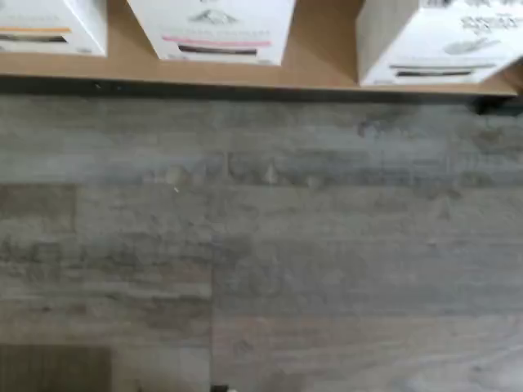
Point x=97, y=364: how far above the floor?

0 millimetres.

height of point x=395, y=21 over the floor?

206 millimetres.

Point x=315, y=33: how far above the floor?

74 millimetres.

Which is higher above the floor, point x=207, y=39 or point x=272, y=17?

Point x=272, y=17.

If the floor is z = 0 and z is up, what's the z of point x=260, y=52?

113 millimetres.

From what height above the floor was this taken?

551 millimetres.

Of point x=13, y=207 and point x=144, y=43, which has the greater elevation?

Point x=144, y=43.

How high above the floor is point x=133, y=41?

73 millimetres.

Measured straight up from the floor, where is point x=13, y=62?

74 millimetres.

